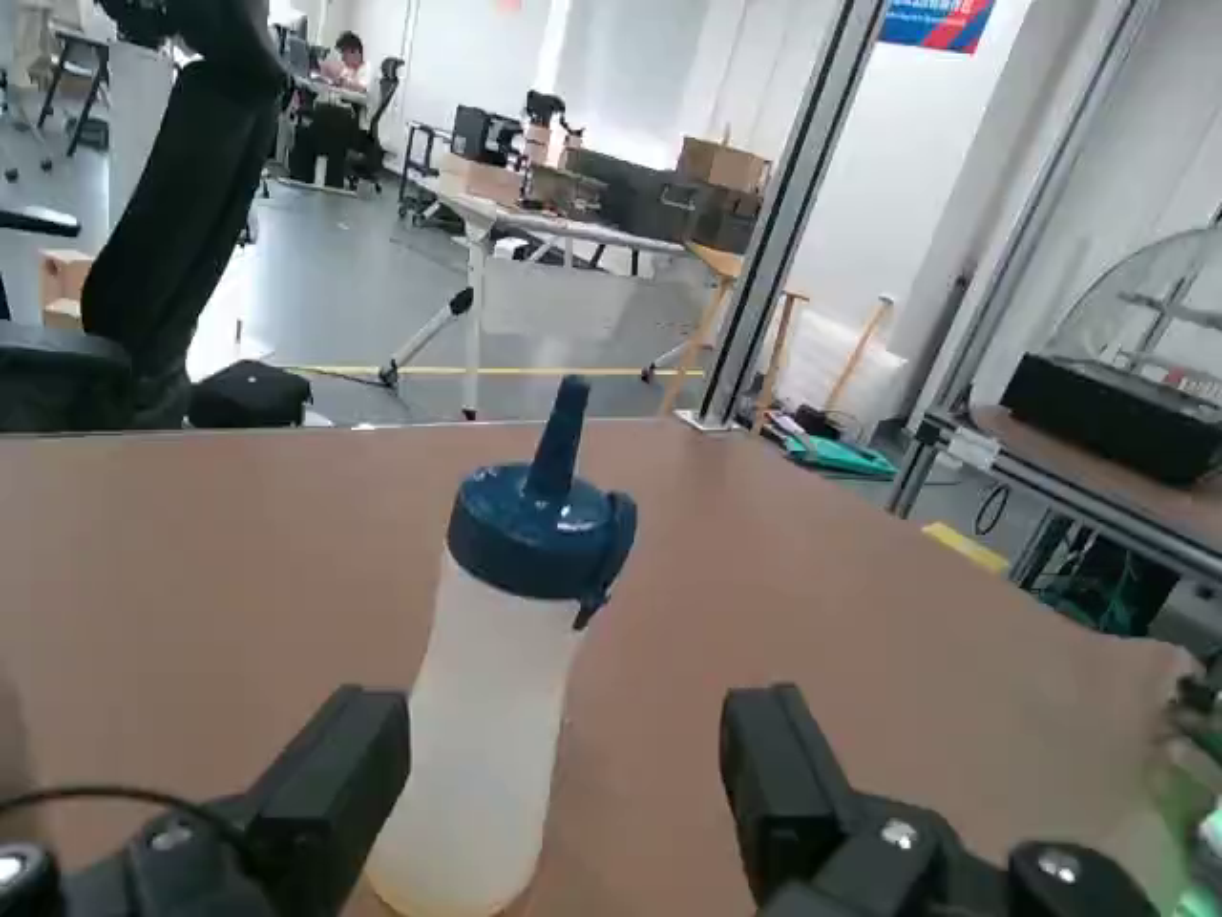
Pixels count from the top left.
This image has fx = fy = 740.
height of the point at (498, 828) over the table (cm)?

Measured up from the table, the point at (498, 828) is at 3.9 centimeters.

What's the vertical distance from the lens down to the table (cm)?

The lens's height over the table is 26.0 centimeters.

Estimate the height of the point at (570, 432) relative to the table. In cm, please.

Measured up from the table, the point at (570, 432) is at 18.2 centimeters.

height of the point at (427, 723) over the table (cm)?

The point at (427, 723) is 7.6 centimeters above the table.

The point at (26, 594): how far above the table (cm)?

The point at (26, 594) is 0.0 centimeters above the table.

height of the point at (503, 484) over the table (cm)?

Measured up from the table, the point at (503, 484) is at 16.0 centimeters.

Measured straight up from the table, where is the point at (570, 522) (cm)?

The point at (570, 522) is 16.0 centimeters above the table.

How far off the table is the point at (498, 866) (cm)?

Relative to the table, the height of the point at (498, 866) is 2.0 centimeters.

